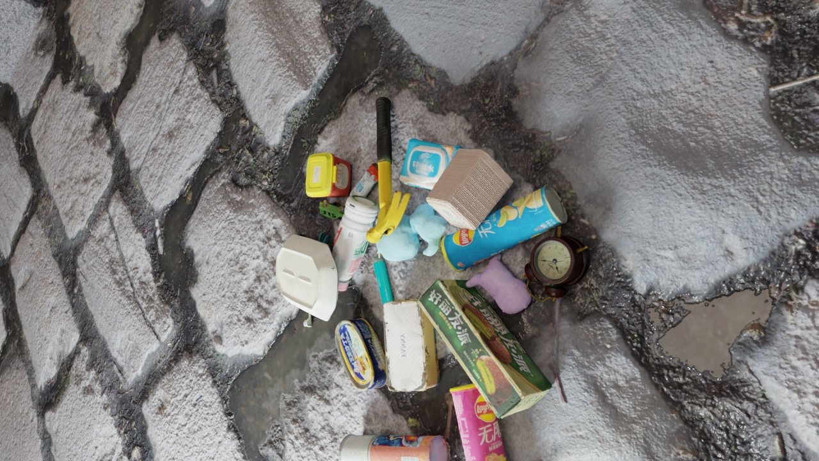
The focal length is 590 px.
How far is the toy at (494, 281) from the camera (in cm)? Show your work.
Opposite edges: (485, 268), (523, 310)
Real span ~ 9.7 cm
Apparent span = sqrt((523 - 485)**2 + (310 - 268)**2) = 57 px
Distance from the camera = focal length * real span / apparent span = 590 * 9.7 / 57 = 100.4 cm
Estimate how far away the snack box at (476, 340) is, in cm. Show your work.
Opposite edges: (433, 282), (532, 406)
Real span ~ 26.3 cm
Apparent span = sqrt((532 - 433)**2 + (406 - 282)**2) = 159 px
Distance from the camera = focal length * real span / apparent span = 590 * 26.3 / 159 = 97.6 cm
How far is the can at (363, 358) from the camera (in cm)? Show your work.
Opposite edges: (350, 319), (375, 388)
Real span ~ 14.7 cm
Apparent span = sqrt((375 - 350)**2 + (388 - 319)**2) = 73 px
Distance from the camera = focal length * real span / apparent span = 590 * 14.7 / 73 = 118.8 cm
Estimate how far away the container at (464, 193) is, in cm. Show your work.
Opposite edges: (492, 157), (444, 219)
Real span ~ 13.3 cm
Apparent span = sqrt((492 - 444)**2 + (219 - 157)**2) = 78 px
Distance from the camera = focal length * real span / apparent span = 590 * 13.3 / 78 = 100.6 cm
